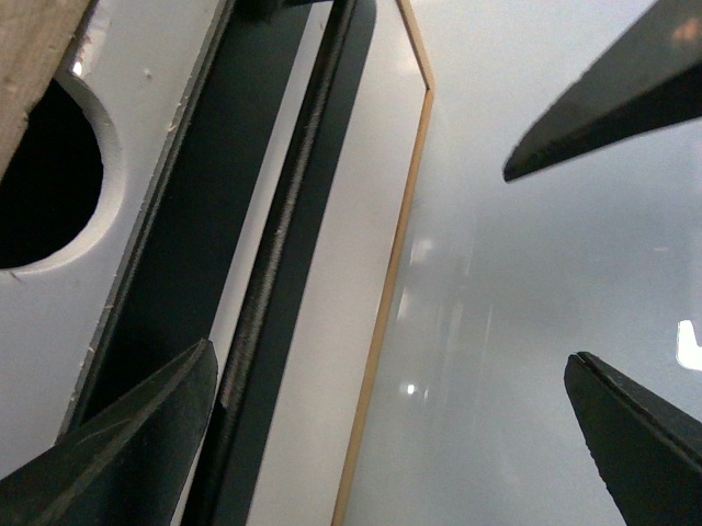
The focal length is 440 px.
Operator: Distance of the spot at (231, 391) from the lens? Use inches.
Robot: About 3.4 inches from the camera.
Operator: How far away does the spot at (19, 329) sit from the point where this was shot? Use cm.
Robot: Estimated at 8.0 centimetres.
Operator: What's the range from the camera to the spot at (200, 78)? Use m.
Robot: The depth is 0.103 metres.
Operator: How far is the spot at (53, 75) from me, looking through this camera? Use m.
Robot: Around 0.079 metres.
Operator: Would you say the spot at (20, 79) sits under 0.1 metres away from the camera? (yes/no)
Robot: yes
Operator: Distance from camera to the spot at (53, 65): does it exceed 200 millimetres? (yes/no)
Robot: no
